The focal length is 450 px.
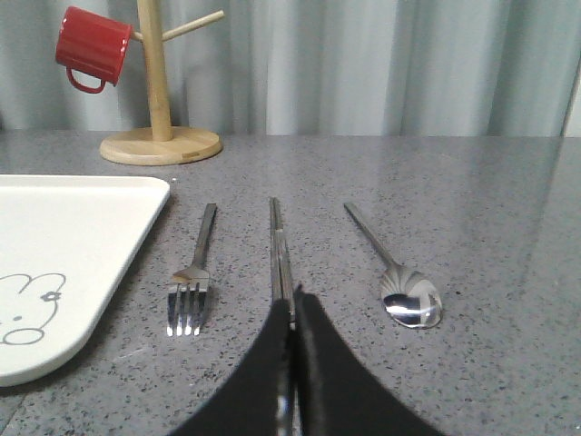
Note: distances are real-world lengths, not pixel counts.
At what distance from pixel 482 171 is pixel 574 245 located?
179mm

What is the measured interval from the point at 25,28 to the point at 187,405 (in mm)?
614

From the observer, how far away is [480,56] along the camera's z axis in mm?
622

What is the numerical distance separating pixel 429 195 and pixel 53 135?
503mm

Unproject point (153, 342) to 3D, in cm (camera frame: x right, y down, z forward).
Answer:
(-7.3, 7.4, 24.6)

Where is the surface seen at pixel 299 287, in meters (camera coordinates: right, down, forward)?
(0.007, 0.051, 0.287)

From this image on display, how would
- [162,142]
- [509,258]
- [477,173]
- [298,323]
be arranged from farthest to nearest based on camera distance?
[162,142] → [477,173] → [509,258] → [298,323]

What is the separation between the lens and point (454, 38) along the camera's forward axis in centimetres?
61.6

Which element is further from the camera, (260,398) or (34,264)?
(34,264)

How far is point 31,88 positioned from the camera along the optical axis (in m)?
0.650

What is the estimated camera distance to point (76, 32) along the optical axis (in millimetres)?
473

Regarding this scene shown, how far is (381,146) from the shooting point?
2.008 ft

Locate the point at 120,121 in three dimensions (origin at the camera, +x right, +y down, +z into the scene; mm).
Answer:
(-245, -126, 659)

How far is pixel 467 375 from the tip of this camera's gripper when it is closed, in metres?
0.152

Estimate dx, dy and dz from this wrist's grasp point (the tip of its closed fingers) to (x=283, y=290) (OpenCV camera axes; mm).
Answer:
(-6, 21, 172)

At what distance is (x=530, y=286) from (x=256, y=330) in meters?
0.189

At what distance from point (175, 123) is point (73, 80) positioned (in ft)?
0.551

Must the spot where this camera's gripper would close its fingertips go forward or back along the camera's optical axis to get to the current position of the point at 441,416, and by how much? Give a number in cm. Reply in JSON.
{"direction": "forward", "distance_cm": 8.8}

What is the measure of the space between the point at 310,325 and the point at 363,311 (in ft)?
0.621

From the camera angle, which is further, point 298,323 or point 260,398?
point 298,323

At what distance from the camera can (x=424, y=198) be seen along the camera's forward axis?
444 millimetres

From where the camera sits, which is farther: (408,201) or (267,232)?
(408,201)

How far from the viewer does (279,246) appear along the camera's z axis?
0.348m

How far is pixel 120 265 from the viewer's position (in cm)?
29.0

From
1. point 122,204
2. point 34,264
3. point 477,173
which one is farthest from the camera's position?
point 477,173

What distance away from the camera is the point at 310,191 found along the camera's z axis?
0.456m

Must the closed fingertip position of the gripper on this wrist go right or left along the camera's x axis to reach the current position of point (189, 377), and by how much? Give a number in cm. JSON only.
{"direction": "left", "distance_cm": 5.2}
